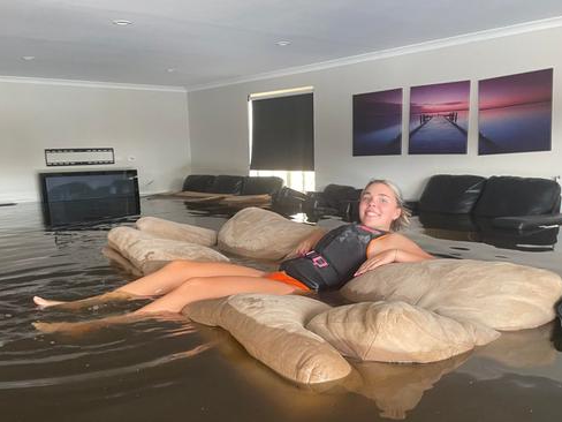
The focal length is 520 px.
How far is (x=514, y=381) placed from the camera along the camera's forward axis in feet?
6.64

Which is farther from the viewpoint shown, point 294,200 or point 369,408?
point 294,200

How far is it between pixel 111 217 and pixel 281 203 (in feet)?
8.59

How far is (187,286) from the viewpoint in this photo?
2920 millimetres

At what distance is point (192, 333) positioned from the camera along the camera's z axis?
8.54 feet

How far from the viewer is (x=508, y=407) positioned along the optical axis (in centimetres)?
182

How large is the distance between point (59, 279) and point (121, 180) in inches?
321

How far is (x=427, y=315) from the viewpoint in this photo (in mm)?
2276

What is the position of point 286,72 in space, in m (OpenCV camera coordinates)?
(0.10, -2.63, 9.85)

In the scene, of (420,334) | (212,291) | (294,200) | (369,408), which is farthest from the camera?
(294,200)

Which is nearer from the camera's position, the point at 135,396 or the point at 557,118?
the point at 135,396

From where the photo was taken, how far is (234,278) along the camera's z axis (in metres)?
3.02

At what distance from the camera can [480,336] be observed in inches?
94.5

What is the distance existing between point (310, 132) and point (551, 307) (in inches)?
290

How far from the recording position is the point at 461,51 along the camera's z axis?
7.19 metres

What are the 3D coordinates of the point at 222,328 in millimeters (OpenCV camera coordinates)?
(-293, 592, 2640)

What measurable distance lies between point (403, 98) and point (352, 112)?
3.43ft

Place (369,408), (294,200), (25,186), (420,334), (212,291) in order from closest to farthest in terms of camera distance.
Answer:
(369,408) → (420,334) → (212,291) → (294,200) → (25,186)

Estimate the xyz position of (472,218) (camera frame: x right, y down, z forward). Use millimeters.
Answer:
(2414, 94, 6458)

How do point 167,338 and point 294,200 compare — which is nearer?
point 167,338

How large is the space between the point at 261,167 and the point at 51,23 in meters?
5.51

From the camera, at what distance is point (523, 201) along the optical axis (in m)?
6.19

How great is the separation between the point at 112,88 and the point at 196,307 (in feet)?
33.1
